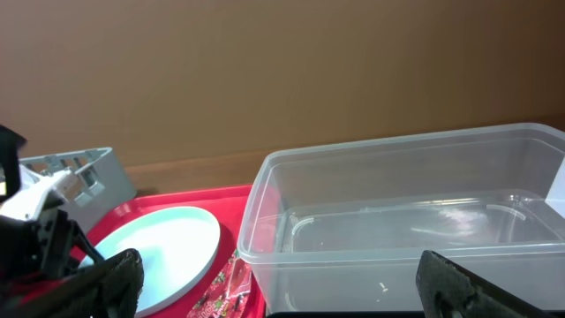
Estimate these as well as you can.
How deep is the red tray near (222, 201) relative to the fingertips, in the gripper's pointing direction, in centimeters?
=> 32.5 cm ahead.
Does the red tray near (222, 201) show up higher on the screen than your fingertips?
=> Yes.
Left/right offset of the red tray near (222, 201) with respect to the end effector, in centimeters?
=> Roughly 9.5 cm left.
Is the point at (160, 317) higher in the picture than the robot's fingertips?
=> No.
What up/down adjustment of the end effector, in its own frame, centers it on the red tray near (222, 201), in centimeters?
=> Move the gripper 18.9 cm down.
